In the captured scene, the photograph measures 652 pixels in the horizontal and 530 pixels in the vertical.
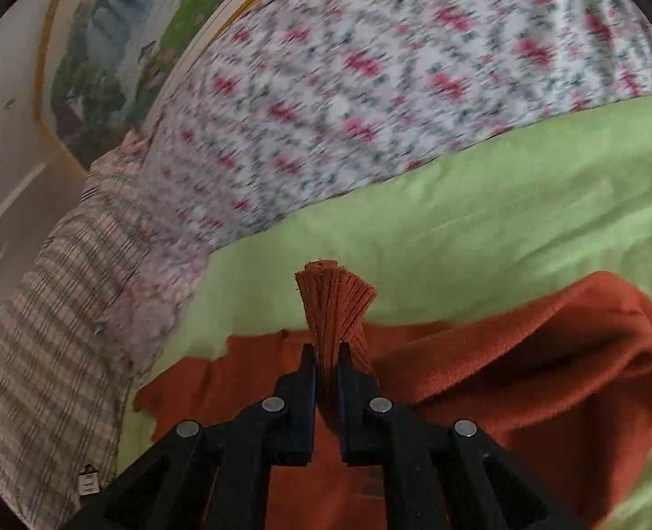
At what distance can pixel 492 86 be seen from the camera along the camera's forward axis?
0.251m

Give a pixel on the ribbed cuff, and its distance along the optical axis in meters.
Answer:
(335, 298), 0.117 meters

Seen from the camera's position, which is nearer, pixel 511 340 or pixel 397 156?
pixel 511 340

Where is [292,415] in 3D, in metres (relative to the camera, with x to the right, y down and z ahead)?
(-0.010, 0.045, 0.074)

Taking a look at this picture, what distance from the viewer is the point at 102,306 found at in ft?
1.956

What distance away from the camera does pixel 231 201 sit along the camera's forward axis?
0.523 metres

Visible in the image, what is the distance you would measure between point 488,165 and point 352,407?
0.330 metres

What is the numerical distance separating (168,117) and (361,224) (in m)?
0.471

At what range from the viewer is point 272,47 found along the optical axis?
306 millimetres

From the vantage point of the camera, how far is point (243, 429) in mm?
63

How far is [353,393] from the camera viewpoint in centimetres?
8.3

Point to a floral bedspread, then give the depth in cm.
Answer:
(371,73), 29.8 cm

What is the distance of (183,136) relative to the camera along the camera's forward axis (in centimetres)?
44.0

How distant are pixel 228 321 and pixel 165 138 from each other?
1.344 feet

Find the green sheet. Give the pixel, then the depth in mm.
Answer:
[506, 208], 248 mm

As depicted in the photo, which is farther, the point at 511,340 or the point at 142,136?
the point at 142,136

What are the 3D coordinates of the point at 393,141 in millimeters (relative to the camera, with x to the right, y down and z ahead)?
(92, -172, 351)

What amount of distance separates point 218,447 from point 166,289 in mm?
730

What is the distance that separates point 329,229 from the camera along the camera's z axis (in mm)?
429

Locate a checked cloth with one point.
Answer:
(56,343)

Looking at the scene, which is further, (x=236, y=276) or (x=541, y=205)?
(x=236, y=276)
